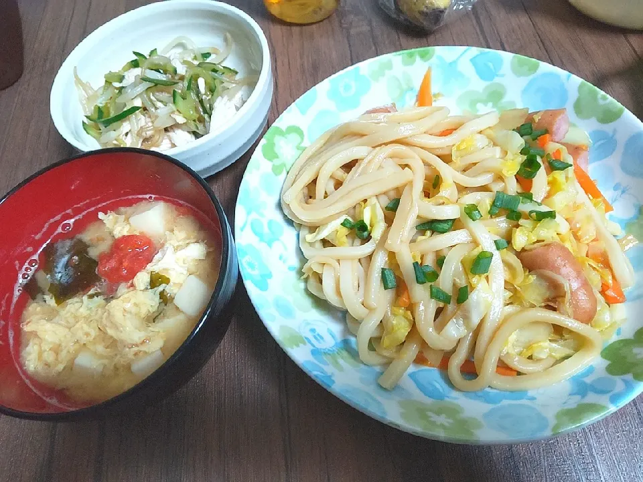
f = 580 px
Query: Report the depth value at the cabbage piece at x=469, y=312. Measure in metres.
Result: 0.278 metres.
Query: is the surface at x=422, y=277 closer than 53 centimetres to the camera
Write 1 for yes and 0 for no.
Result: 1
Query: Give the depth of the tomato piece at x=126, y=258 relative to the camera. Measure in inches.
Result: 11.8 inches.
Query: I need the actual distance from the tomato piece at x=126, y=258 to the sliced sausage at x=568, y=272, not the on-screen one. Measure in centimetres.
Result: 21.9 centimetres.
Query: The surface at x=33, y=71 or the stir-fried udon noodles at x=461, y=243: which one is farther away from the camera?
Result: The surface at x=33, y=71.
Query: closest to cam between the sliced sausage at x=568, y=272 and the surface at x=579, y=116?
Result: The sliced sausage at x=568, y=272.
